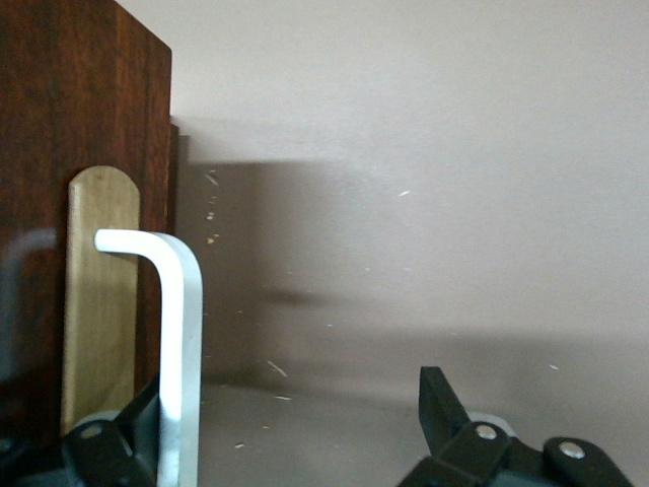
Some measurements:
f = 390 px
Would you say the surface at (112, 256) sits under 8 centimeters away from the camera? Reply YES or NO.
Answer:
NO.
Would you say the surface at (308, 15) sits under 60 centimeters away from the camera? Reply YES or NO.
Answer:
YES.
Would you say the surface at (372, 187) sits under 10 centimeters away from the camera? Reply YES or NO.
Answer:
NO.
